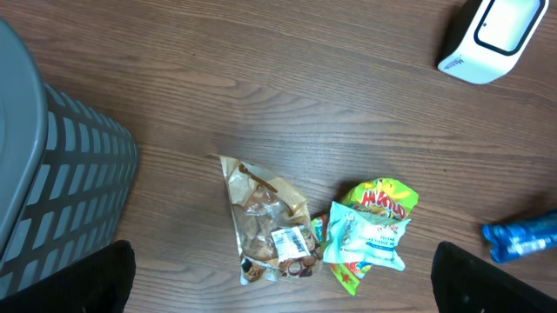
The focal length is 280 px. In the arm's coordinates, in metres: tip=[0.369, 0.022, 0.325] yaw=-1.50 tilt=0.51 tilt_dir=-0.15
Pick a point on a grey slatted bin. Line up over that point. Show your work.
Grey slatted bin: at (68, 150)
Going straight down, the gripper lands at: (253, 190)
Error right in the picture ≈ -0.136 m
Error up in the picture ≈ 0.042 m
Picture right, in the arm's axes = (cos(yaw), sin(yaw)) = (cos(-1.50), sin(-1.50)) = (0.071, -0.997)
Picture up, in the arm's axes = (-sin(yaw), cos(yaw)) = (0.997, 0.071)
Move = error right × picture right + error up × picture up = -0.136 × (0.071, -0.997) + 0.042 × (0.997, 0.071) = (0.032, 0.139) m
Goal = tip + move = (0.369, 0.022) + (0.032, 0.139) = (0.401, 0.161) m
Distance to move = √(0.032² + 0.139²) = 0.143 m
Already lined up (within 0.02 m)? 0.143 ≥ 0.02, so no
